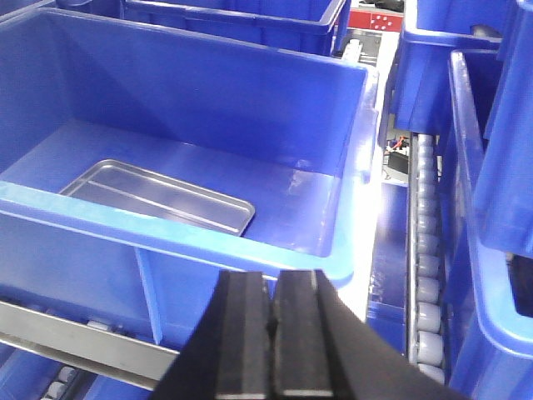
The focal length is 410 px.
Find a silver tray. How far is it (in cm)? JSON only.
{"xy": [158, 206], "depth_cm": 53.2}
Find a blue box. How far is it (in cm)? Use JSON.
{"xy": [275, 158], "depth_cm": 61.1}
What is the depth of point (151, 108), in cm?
61.7
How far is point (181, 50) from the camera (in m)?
0.551
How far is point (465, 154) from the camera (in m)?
0.365
